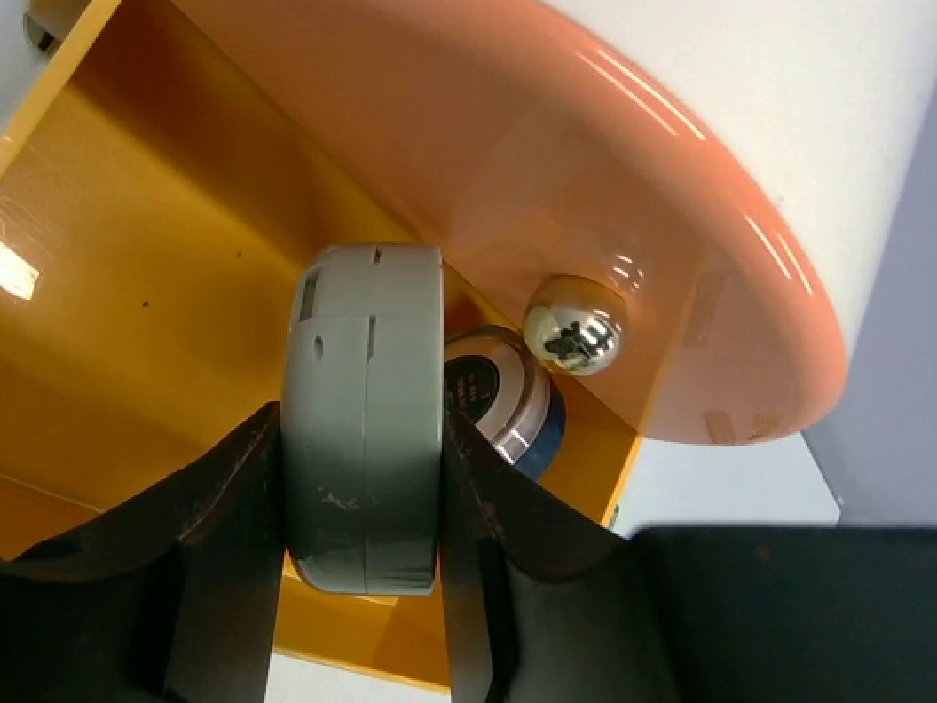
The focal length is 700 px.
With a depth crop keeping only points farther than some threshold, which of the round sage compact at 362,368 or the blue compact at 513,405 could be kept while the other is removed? The blue compact
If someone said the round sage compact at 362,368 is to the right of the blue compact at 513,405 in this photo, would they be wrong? Yes
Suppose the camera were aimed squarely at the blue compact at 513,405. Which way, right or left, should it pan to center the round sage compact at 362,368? Left
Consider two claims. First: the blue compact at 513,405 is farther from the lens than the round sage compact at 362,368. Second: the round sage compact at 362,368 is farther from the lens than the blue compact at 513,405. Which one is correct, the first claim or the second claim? The first claim
